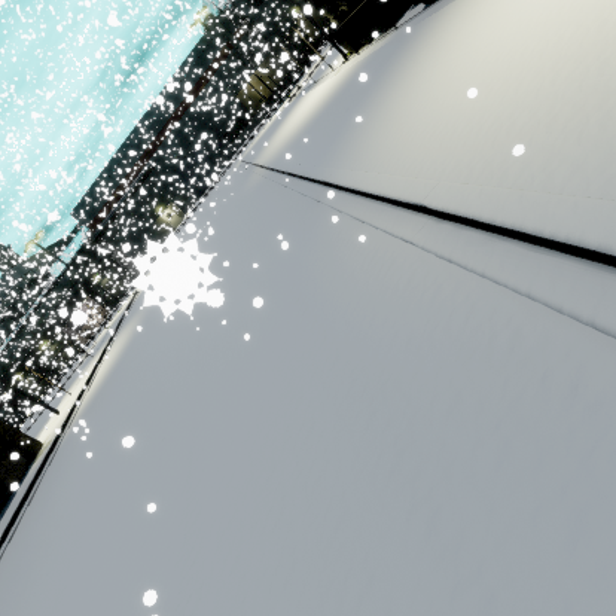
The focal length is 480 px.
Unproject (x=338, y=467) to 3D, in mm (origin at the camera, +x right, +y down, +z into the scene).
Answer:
(263, 1411, 4188)

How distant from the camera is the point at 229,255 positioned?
1613 centimetres

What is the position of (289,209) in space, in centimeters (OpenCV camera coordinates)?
(-53, -270, 1304)

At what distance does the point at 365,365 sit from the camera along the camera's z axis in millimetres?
4917

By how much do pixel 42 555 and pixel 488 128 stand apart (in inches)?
485

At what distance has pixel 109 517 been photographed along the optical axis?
8517 millimetres

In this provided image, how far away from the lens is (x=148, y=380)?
45.1 feet

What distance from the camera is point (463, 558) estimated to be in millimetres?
2772

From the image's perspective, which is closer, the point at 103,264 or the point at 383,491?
the point at 383,491

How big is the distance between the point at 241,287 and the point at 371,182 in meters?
5.02

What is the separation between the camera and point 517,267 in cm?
390

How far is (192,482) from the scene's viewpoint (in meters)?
6.51

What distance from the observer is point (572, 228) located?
11.0 ft

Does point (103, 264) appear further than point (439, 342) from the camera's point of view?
Yes

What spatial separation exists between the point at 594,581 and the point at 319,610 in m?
1.90

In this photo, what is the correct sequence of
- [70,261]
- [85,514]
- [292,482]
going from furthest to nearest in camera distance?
[70,261]
[85,514]
[292,482]

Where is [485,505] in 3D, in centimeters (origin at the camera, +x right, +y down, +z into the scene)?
(106, 118, 287)

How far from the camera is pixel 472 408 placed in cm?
345

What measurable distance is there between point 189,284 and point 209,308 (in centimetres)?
1246

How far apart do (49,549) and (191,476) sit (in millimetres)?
6345

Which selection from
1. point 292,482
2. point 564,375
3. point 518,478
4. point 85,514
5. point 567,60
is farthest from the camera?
point 85,514

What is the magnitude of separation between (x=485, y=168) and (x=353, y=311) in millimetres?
2177
